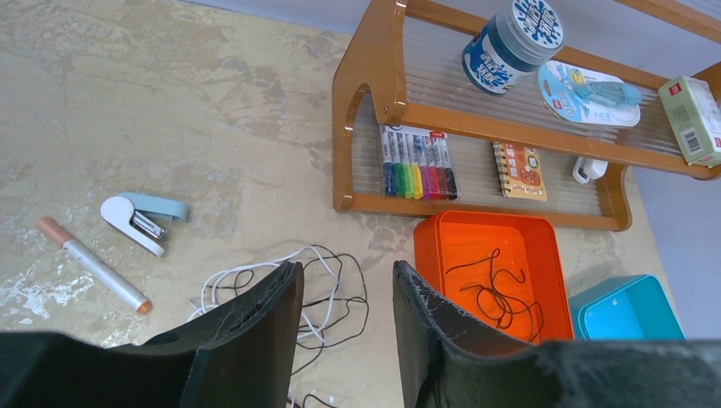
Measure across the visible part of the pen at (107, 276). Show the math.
True span ≈ 12.5 cm
Edges: (40, 219), (148, 311)
Span in the image = √((148 - 40)² + (311 - 219)²) = 142 px
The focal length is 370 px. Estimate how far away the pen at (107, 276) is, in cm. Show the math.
Distance from the camera = focal length × true span / span in the image = 370 × 12.5 / 142 = 32.6 cm
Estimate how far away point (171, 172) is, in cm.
38.3
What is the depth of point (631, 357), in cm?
3.2
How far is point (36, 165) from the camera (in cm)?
34.1
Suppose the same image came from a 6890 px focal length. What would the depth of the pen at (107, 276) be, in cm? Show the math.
Distance from the camera = focal length × true span / span in the image = 6890 × 12.5 / 142 = 606.5 cm
